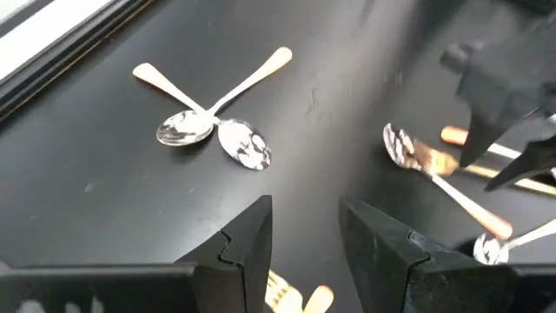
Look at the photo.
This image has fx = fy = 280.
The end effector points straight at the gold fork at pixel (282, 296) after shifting 0.9 cm to the left and 15.0 cm down.
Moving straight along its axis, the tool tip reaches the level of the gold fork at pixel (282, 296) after 10.1 cm.
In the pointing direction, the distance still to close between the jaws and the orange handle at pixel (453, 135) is 23.7 cm.
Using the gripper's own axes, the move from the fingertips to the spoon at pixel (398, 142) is 12.4 cm to the right, 3.6 cm down and 21.2 cm forward.
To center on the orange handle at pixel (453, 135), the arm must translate right.
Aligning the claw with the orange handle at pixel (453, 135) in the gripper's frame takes 20.1 cm to the right and 3.4 cm down.
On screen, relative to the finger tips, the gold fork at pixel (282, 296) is lower.
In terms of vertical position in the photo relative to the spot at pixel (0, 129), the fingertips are further down.
